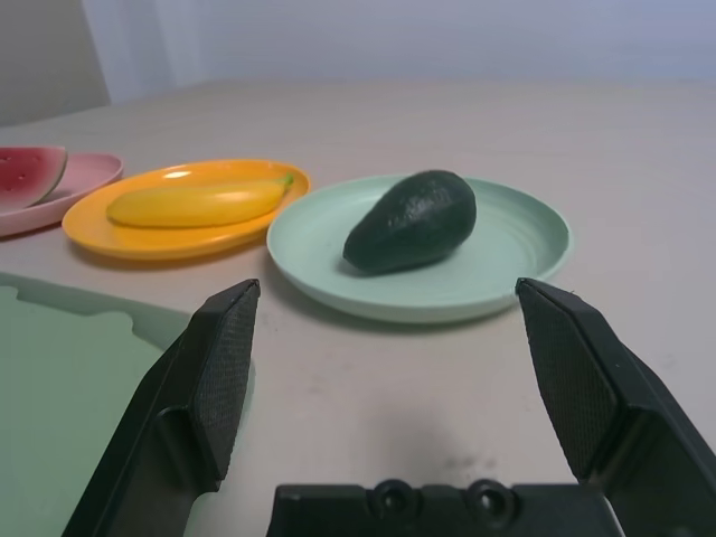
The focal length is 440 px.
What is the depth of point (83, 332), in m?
0.242
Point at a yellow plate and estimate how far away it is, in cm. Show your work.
Pixel: (85, 224)
Edges: (64, 229), (306, 192)
Size in the image = sqrt((306 - 64)^2 + (229 - 192)^2) = 245 px
Actual size: about 18.4 cm
Distance from the camera = focal length * actual size / size in the image = 440 * 18.4 / 245 = 33.0 cm
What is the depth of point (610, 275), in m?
0.264
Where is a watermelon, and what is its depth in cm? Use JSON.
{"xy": [30, 170], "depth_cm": 40.1}
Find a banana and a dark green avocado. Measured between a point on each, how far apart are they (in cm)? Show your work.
Banana: pixel (225, 204), depth: about 34.3 cm
Dark green avocado: pixel (423, 217), depth: about 25.0 cm
Offset across the image: about 14.0 cm
Depth offset = 34.3 - 25.0 = 9.3 cm
Total distance = sqrt(offset across the image^2 + depth offset^2) = sqrt(14.0^2 + 9.3^2) = 16.8 cm
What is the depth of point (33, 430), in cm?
18.5
